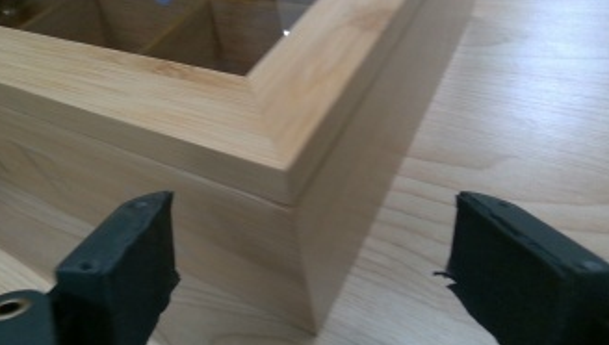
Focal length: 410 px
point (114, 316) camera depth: 6.2 centimeters
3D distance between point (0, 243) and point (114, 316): 17.0 centimeters
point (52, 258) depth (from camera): 17.6 centimeters
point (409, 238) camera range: 16.5 centimeters
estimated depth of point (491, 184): 17.9 centimeters
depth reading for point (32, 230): 18.8 centimeters
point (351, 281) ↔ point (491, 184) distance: 7.6 centimeters
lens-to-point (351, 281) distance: 15.5 centimeters
